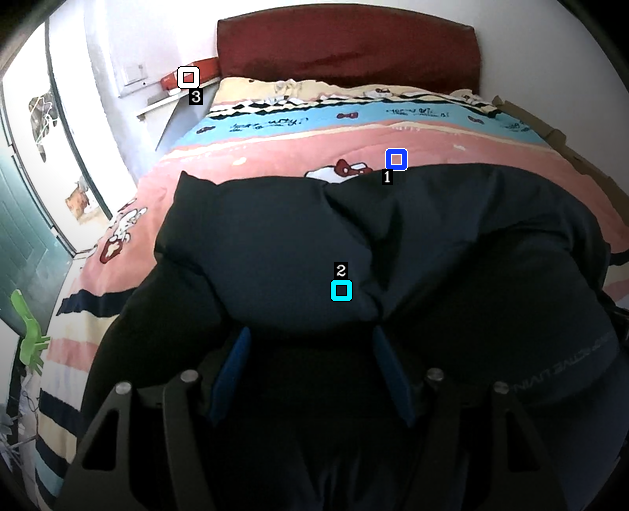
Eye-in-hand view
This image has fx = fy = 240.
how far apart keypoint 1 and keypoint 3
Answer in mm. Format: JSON {"result_mm": 1061}
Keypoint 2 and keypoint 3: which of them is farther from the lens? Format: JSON {"result": "keypoint 3"}
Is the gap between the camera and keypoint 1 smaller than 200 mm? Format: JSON {"result": false}
